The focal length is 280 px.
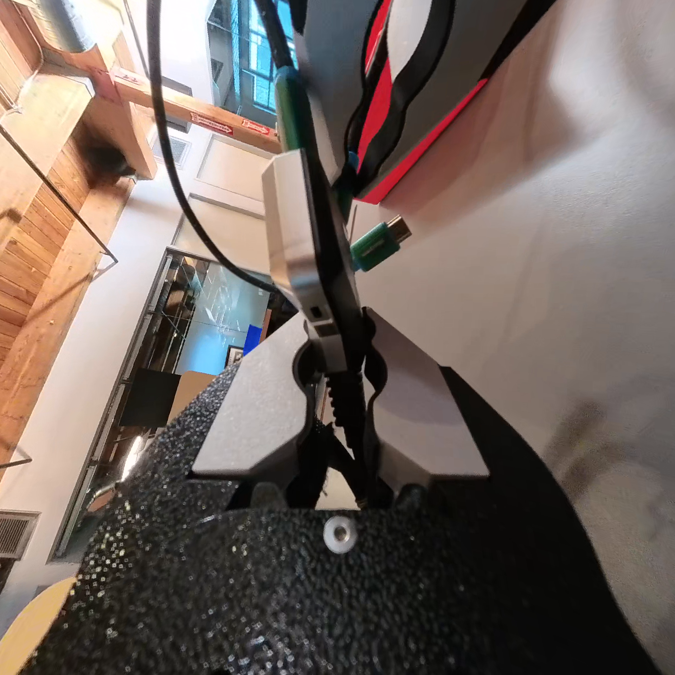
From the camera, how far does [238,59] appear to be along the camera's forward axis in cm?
437.4

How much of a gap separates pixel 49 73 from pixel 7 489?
407.4 centimetres

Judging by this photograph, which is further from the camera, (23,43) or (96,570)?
(23,43)

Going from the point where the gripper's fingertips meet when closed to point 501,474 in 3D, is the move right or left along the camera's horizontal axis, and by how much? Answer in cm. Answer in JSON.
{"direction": "right", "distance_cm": 3.6}

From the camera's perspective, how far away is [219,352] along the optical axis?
3.843 m

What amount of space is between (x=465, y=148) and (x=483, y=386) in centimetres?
22.1

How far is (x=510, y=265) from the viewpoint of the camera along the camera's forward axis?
0.581 ft

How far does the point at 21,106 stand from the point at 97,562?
4.295m

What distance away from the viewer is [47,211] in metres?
3.131

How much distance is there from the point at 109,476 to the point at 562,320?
4.494 metres

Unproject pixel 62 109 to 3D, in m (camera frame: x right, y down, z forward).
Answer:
(-2.575, -2.134, 2.651)

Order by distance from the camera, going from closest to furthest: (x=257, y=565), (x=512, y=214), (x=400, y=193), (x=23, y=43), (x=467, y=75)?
(x=257, y=565) < (x=467, y=75) < (x=512, y=214) < (x=400, y=193) < (x=23, y=43)

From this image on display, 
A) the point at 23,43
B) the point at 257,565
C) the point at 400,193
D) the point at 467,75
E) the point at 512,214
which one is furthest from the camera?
the point at 23,43

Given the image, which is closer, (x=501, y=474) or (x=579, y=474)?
(x=501, y=474)

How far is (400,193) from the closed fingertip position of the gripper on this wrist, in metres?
0.323

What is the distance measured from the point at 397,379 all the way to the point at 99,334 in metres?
4.411

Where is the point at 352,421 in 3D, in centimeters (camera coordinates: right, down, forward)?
(0.6, 3.1, 10.5)

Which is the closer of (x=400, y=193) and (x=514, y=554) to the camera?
(x=514, y=554)

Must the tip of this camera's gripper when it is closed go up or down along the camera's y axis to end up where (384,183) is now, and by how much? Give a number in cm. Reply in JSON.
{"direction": "up", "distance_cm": 21.5}

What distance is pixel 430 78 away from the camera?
9.6 cm

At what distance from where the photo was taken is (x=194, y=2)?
11.314ft

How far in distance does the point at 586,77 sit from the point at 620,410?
17.9 centimetres

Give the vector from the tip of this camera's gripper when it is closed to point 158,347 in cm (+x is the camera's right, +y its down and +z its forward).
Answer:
(-231.8, 14.9, 351.3)

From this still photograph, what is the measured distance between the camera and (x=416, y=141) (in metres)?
0.116

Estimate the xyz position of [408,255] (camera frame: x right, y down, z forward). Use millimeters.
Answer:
(82, -95, 326)

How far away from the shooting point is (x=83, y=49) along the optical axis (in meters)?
2.102

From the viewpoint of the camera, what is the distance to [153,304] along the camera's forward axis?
3760 mm
